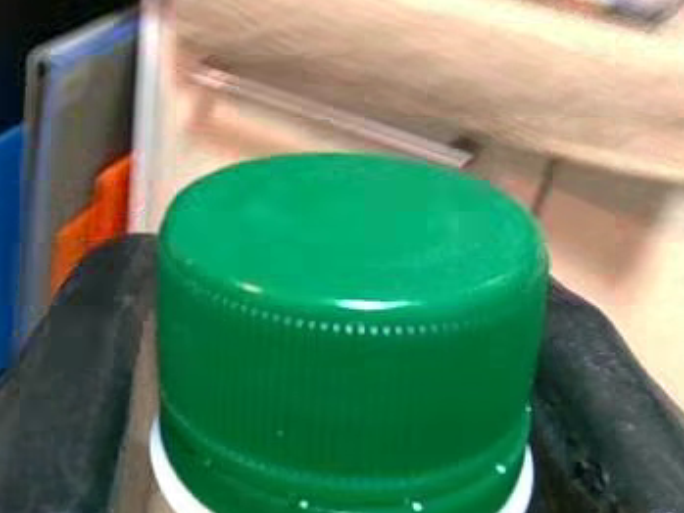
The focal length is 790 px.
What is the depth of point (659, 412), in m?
0.065
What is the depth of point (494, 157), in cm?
44.9
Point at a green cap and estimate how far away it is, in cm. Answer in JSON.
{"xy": [349, 318], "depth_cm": 5.4}
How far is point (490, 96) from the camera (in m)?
0.427
